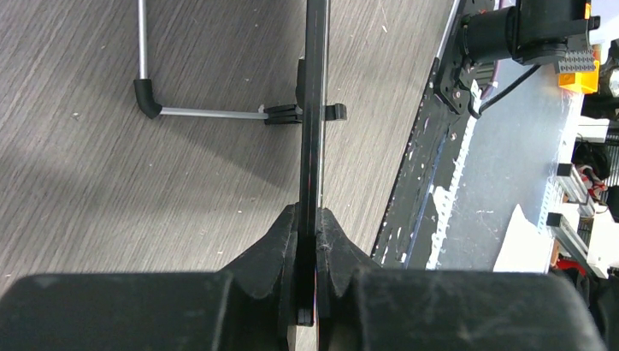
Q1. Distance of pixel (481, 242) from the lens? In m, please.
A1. 0.578

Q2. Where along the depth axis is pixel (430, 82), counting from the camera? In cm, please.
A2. 45.7

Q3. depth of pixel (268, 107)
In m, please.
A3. 0.306

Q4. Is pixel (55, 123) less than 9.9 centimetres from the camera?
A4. no

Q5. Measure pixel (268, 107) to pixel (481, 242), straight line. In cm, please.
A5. 43.9

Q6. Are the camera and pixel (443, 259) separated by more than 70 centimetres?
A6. no

